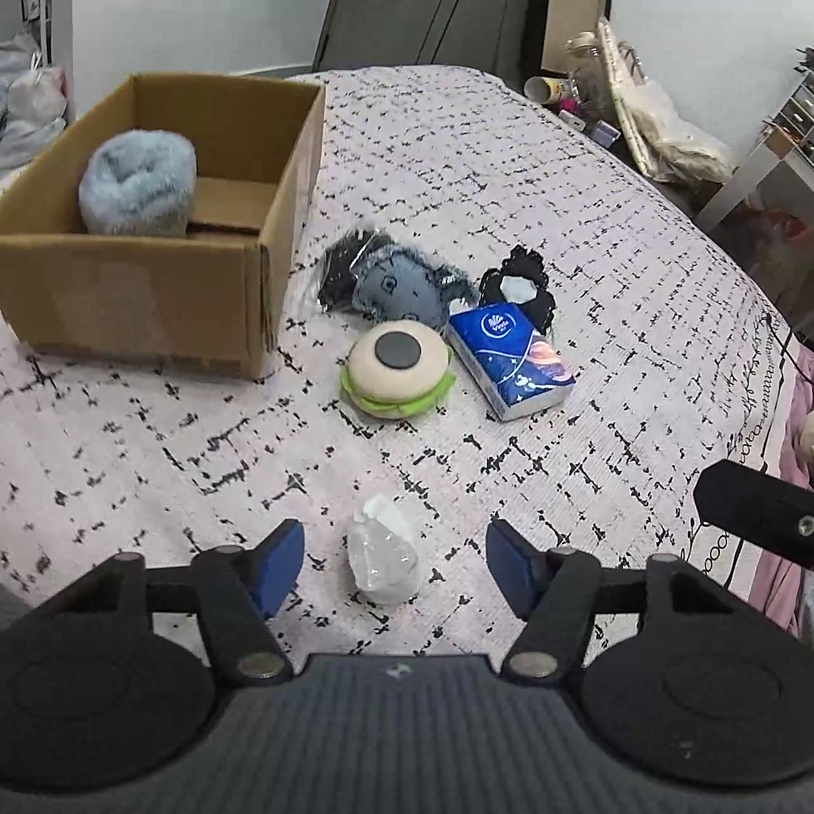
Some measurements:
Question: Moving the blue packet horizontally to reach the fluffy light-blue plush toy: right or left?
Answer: Left

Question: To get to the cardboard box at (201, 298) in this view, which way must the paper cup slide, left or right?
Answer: Left

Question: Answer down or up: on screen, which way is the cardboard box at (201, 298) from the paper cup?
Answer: Down

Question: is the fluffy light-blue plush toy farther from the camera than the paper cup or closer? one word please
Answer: Closer

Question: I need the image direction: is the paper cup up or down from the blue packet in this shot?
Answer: Up

